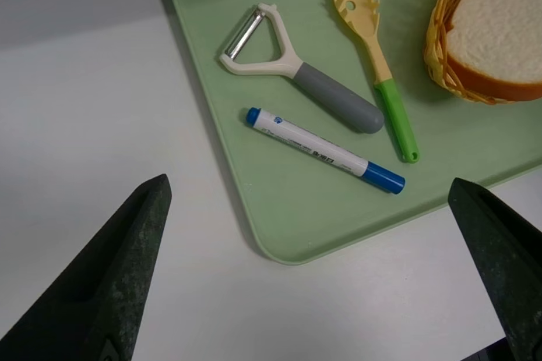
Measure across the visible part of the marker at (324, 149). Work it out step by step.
Physical span ≈ 14.6 cm
Edges: (247, 113), (403, 187)
Apparent span = √((403 − 247)² + (187 − 113)²) = 173 px
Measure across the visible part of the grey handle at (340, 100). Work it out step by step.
Physical span ≈ 8.4 cm
Edges: (297, 72), (381, 127)
Apparent span = √((381 − 297)² + (127 − 72)²) = 100 px
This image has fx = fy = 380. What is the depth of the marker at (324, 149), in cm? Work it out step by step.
Depth = focal length × physical span ÷ apparent span = 380 × 14.6 ÷ 173 = 32.1 cm
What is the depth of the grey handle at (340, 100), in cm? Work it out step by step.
Depth = focal length × physical span ÷ apparent span = 380 × 8.4 ÷ 100 = 31.9 cm
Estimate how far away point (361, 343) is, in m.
0.322
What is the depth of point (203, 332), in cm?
29.2
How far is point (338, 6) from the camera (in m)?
0.331
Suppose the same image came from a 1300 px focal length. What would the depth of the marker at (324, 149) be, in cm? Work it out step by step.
Depth = focal length × physical span ÷ apparent span = 1300 × 14.6 ÷ 173 = 109.7 cm
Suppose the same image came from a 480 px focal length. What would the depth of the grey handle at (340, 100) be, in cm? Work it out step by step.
Depth = focal length × physical span ÷ apparent span = 480 × 8.4 ÷ 100 = 40.3 cm
